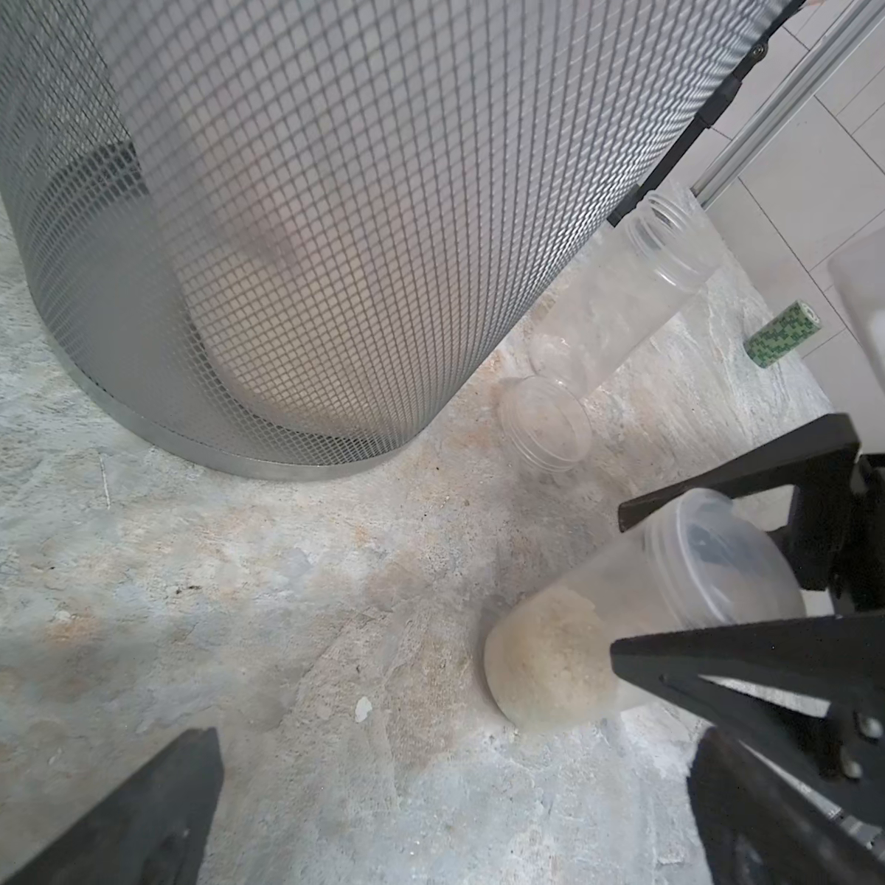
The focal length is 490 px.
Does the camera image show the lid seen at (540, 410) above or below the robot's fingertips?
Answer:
In the camera image, the lid seen at (540, 410) is above the robot's fingertips.
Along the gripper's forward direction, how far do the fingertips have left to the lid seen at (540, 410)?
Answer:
The lid seen at (540, 410) is 25.7 cm ahead.
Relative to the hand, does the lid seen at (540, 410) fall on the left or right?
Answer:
Right.
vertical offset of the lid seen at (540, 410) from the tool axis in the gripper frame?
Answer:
You'd move 3.6 cm down.
